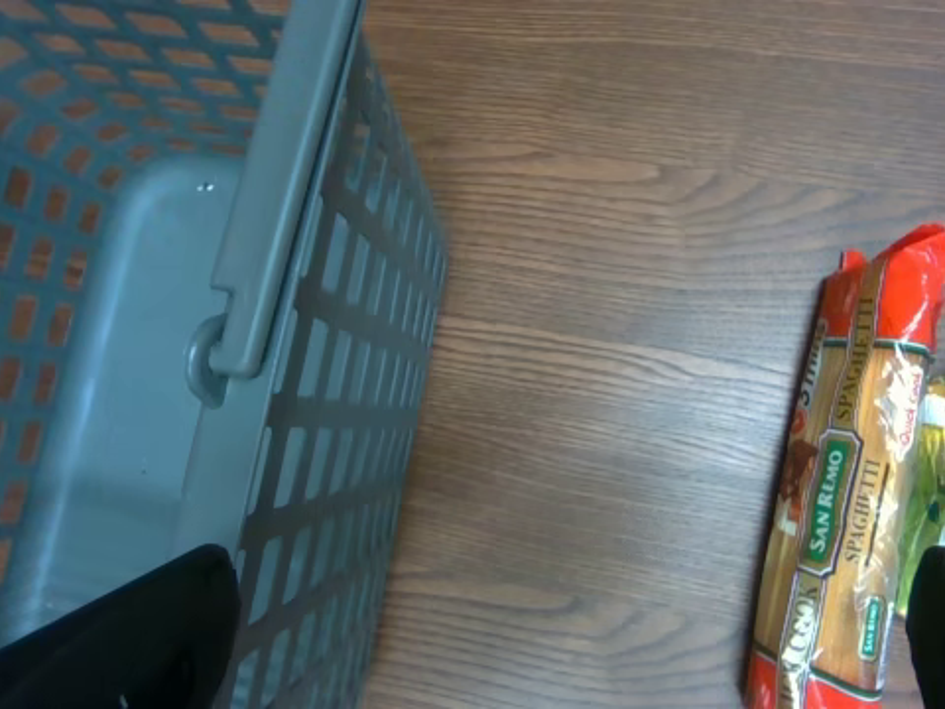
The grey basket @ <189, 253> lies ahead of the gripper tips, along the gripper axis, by 35.9 cm.
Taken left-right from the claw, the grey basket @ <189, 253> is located 26.1 cm left.
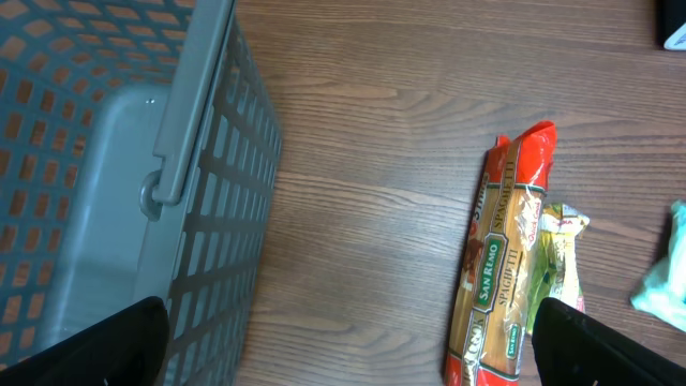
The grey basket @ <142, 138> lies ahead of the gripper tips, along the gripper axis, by 35.7 cm.
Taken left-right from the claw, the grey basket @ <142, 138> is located 26.1 cm left.
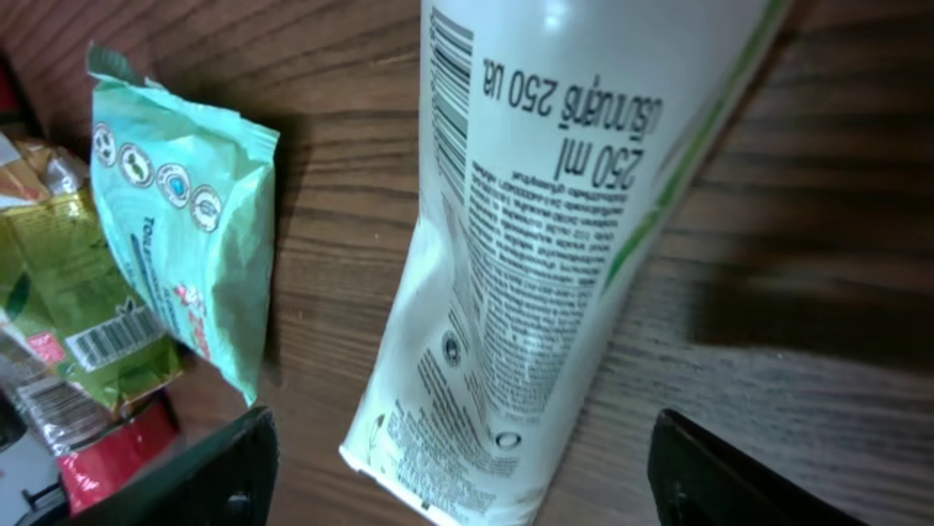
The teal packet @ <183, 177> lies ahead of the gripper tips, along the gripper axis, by 7.1 cm.
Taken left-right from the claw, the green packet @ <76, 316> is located 18.2 cm left.
